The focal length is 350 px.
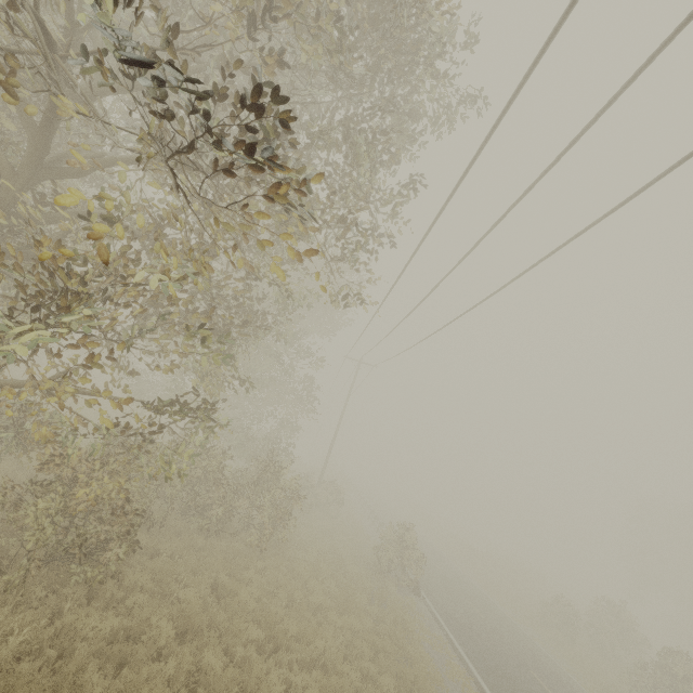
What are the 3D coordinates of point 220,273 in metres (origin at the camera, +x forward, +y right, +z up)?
(7.66, -2.79, 1.62)

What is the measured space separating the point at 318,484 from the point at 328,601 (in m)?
14.8

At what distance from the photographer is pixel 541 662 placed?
1612 cm

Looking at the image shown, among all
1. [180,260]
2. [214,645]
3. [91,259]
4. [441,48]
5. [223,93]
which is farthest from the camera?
[214,645]

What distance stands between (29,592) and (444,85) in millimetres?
13049

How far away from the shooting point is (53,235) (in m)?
6.76

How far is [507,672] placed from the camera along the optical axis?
43.2ft

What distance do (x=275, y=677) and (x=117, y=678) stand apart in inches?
122

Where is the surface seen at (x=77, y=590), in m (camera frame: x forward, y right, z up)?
(7.34, -5.70, -5.17)

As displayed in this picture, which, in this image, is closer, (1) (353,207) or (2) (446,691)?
(1) (353,207)

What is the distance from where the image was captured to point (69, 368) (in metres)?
3.96

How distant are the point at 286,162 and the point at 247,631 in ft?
33.1

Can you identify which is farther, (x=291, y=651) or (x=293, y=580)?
(x=293, y=580)

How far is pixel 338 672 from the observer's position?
864 cm

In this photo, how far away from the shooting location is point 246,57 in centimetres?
855

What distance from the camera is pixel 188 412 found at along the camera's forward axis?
6.26 metres

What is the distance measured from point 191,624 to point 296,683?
2714 mm

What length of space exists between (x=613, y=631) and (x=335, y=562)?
70.6ft

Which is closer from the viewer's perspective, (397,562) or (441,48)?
(441,48)

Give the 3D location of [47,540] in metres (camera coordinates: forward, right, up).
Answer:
(6.76, -5.84, -3.79)

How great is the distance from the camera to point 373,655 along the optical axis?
9.62 m

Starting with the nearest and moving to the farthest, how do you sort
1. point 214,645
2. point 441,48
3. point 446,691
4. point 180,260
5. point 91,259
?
1. point 180,260
2. point 91,259
3. point 441,48
4. point 214,645
5. point 446,691
